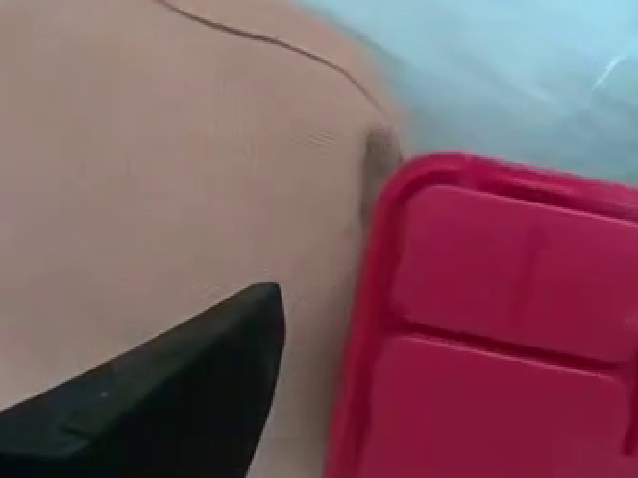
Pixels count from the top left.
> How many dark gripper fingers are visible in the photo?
One
> how far between the spot at (x=500, y=358) and the point at (x=442, y=87)
I need it in cm.
~9.6 centimetres.
> is the camera less than 10 centimetres away from the point at (x=123, y=465)
Reply YES or NO.
YES.
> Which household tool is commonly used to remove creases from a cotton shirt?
A clothes iron
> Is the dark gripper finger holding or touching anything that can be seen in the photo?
No held object is visible, and it is unclear whether the finger touches the beige surface.
> How far off is the spot at (x=500, y=358) from whoever took this picture in cm?
~9.6 centimetres.
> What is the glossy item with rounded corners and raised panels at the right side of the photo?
A pinkish-red, plastic-looking object, possibly a lid
